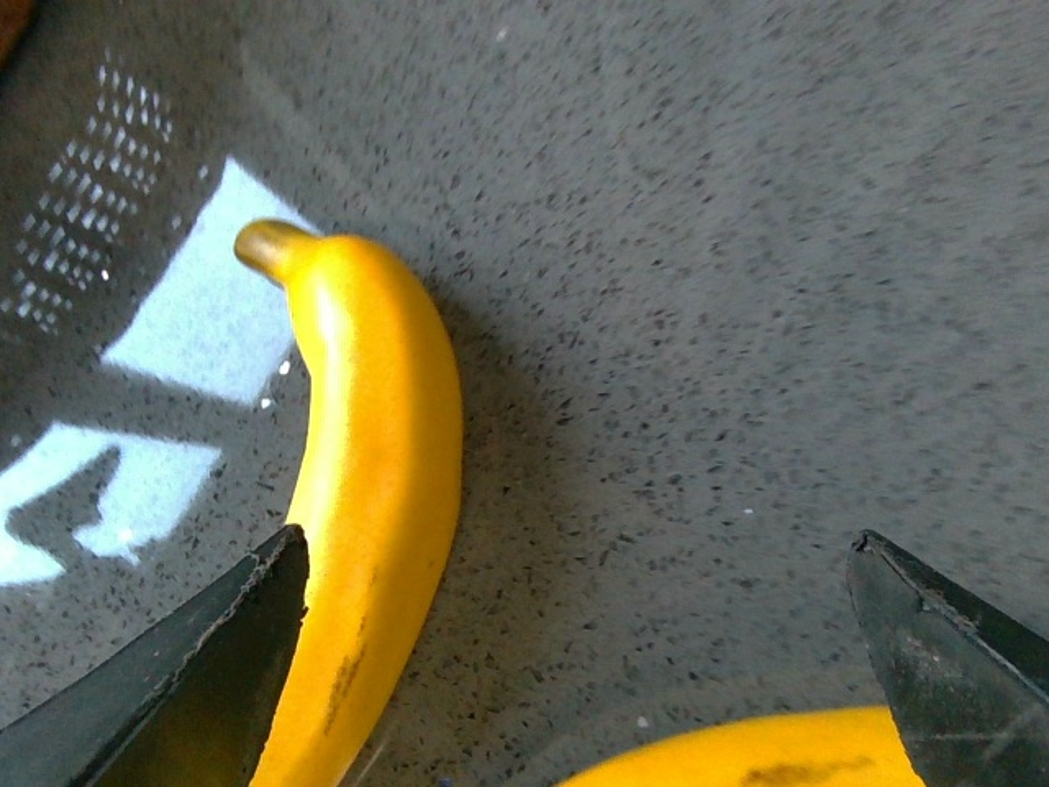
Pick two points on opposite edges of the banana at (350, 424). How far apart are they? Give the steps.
True size ≈ 12.5 cm
Edge pixels: (345, 237), (361, 747)
Apparent size = √((361 - 345)² + (747 - 237)²) = 510 px
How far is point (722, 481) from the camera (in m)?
0.17
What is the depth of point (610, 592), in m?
0.17
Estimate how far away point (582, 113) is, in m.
0.19
